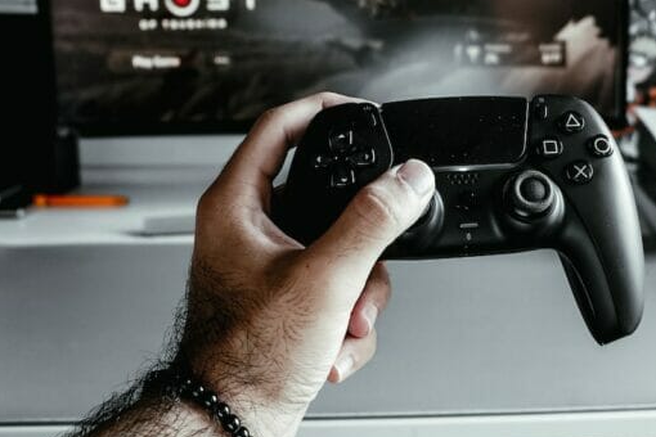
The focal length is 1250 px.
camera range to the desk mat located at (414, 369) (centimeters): 77.2
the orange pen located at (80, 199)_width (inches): 0.4
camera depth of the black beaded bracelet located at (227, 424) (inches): 25.0
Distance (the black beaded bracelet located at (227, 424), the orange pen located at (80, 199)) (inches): 19.9
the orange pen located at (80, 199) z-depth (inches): 42.8
